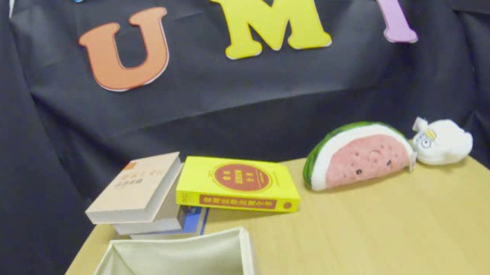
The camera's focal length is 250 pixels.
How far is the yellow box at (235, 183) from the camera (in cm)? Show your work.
True size: about 26.1 cm
Opposite edges: (178, 179), (296, 189)
Apparent size = sqrt((296 - 178)^2 + (189 - 179)^2) = 118 px
Distance = focal length * true size / apparent size = 250 * 26.1 / 118 = 55.3 cm
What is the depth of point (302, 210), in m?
0.520
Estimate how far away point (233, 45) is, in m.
0.686
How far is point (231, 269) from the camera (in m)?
0.304
